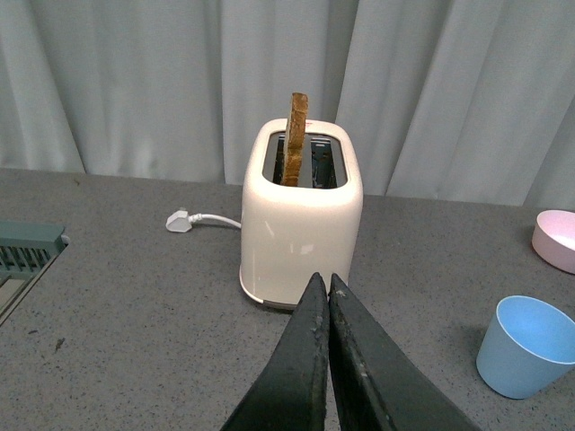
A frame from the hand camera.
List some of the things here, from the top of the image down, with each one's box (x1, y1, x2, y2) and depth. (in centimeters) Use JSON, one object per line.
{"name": "bread slice", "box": [281, 92, 308, 187], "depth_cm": 33.4}
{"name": "white toaster", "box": [240, 119, 363, 309], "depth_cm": 36.0}
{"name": "pink cup", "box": [532, 210, 575, 274], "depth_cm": 58.6}
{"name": "green dish rack", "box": [0, 221, 66, 324], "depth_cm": 52.7}
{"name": "blue cup", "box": [476, 295, 575, 399], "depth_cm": 36.6}

